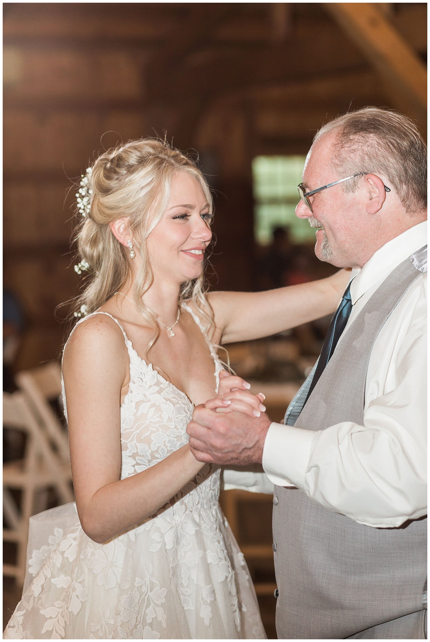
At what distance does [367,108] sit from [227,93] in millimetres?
6297

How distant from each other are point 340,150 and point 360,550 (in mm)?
972

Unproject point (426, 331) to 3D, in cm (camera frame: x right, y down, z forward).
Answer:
(45, 2, 126)

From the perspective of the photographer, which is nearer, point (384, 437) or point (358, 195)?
point (384, 437)

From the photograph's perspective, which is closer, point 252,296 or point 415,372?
point 415,372

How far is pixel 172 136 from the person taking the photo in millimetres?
7723

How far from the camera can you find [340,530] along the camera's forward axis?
4.47 ft

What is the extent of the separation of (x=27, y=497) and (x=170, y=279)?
245cm

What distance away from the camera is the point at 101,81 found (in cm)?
806

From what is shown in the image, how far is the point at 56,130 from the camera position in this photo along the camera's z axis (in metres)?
7.90

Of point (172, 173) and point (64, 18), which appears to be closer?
point (172, 173)

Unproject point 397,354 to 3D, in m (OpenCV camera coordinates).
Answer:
(0.40, 0.08, 1.32)

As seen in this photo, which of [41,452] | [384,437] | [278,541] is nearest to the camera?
[384,437]

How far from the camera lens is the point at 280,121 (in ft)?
28.5

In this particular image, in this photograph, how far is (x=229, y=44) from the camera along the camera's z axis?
8.31 metres

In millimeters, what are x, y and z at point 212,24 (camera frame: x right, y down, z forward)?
(-26, -3380, 6793)

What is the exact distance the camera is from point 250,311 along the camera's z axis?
2182 mm

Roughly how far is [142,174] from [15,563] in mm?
3230

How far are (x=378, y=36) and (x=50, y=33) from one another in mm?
5271

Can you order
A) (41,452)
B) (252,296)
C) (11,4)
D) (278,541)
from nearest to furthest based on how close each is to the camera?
1. (278,541)
2. (252,296)
3. (41,452)
4. (11,4)

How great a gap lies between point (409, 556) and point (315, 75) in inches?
249

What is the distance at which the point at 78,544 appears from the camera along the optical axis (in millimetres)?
1755

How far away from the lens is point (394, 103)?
305 inches
